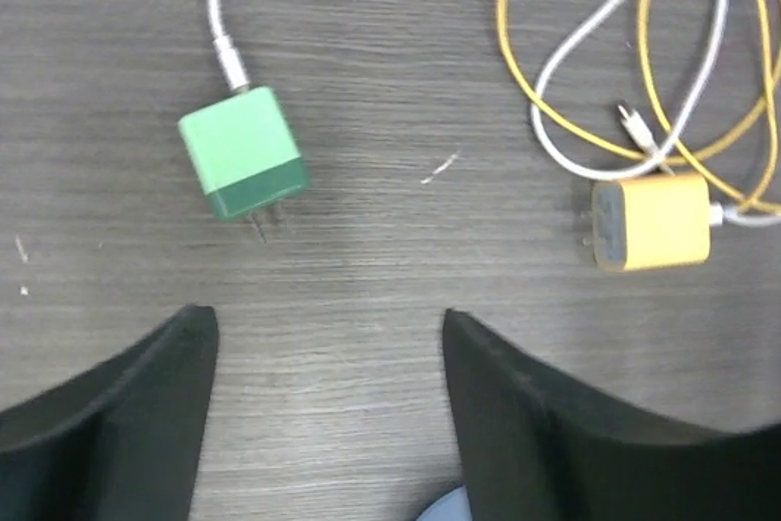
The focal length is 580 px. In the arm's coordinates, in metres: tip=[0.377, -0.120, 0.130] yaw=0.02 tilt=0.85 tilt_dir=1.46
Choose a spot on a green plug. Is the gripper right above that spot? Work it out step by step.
Green plug: at (240, 140)
Where the gripper would land: (292, 282)
Offset right in the image: about -0.022 m
Offset up in the image: about 0.058 m
Image right, in the arm's axes = (cos(yaw), sin(yaw)) = (cos(0.02), sin(0.02)) = (1.000, 0.020)
Image up, in the arm's axes = (-sin(yaw), cos(yaw)) = (-0.020, 1.000)
Move = offset right * image right + offset up * image up = -0.022 * (1.000, 0.020) + 0.058 * (-0.020, 1.000) = (-0.023, 0.058) m
New position = tip + move = (0.377, -0.120) + (-0.023, 0.058) = (0.354, -0.062) m
Distance to move = sqrt((-0.023)^2 + 0.058^2) = 0.062 m
Lined up (within 0.02 m)? 0.062 >= 0.02, so no
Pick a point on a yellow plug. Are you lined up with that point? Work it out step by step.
Yellow plug: at (652, 221)
Where the gripper would land: (292, 282)
Offset right in the image: about 0.159 m
Offset up in the image: about 0.027 m
Image right, in the arm's axes = (cos(yaw), sin(yaw)) = (cos(0.02), sin(0.02)) = (1.000, 0.020)
Image up, in the arm's axes = (-sin(yaw), cos(yaw)) = (-0.020, 1.000)
Move = offset right * image right + offset up * image up = 0.159 * (1.000, 0.020) + 0.027 * (-0.020, 1.000) = (0.158, 0.030) m
New position = tip + move = (0.377, -0.120) + (0.158, 0.030) = (0.535, -0.090) m
Distance to move = sqrt(0.158^2 + 0.030^2) = 0.161 m
Lined up (within 0.02 m)? 0.161 >= 0.02, so no
